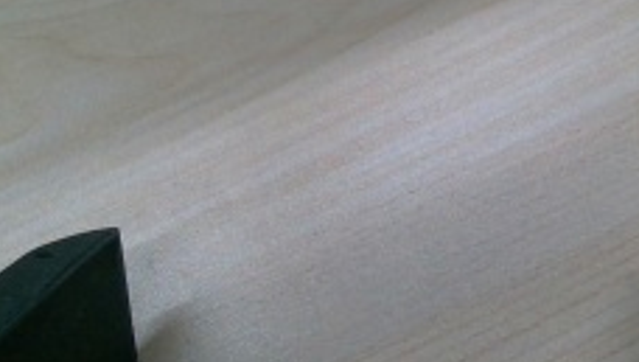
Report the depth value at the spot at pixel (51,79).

The camera is 6.7 inches from the spot at pixel (51,79).

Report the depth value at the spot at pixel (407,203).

The camera is 5.7 inches from the spot at pixel (407,203).

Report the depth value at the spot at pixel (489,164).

The camera is 5.8 inches from the spot at pixel (489,164).

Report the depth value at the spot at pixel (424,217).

The camera is 5.6 inches from the spot at pixel (424,217).

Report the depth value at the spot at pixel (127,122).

The camera is 6.4 inches from the spot at pixel (127,122).

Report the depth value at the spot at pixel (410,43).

The camera is 6.6 inches from the spot at pixel (410,43).

